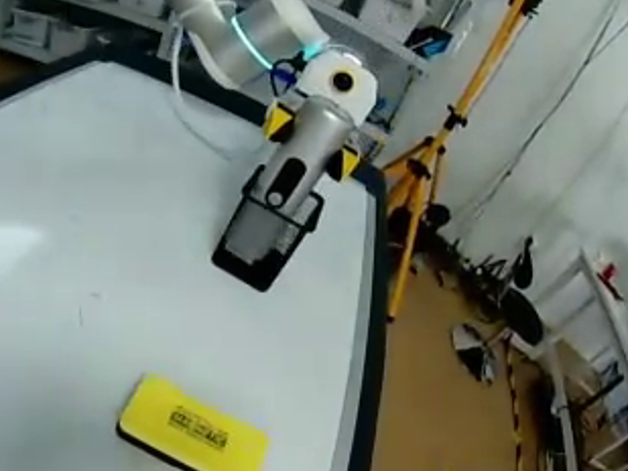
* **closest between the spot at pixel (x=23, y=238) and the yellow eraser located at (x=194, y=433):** the yellow eraser located at (x=194, y=433)
